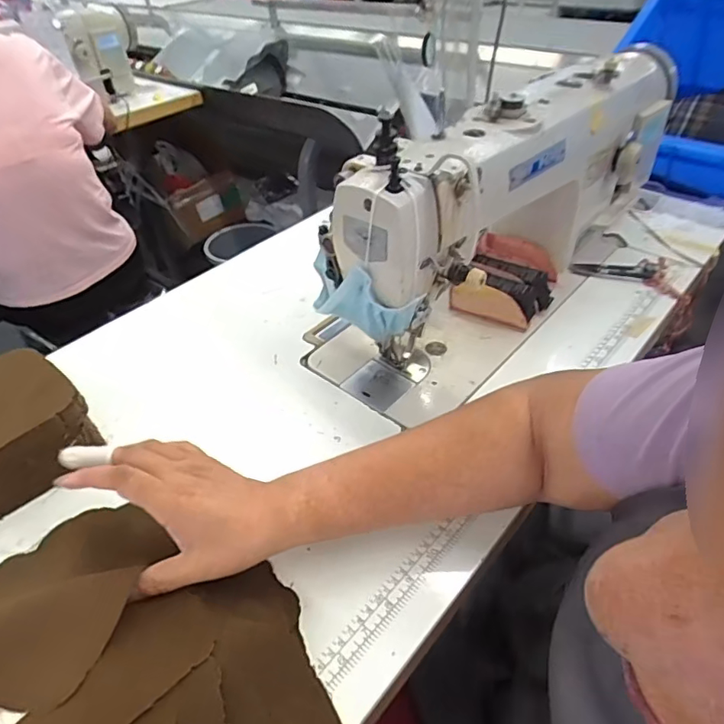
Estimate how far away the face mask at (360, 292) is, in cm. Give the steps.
Edge pixels: (313, 263), (415, 316)
Actual size: about 11.2 cm
Size in the image = sqrt((415 - 313)^2 + (316 - 263)^2) = 115 px
Focal length: about 530 px
Depth = focal length * actual size / size in the image = 530 * 11.2 / 115 = 51.6 cm
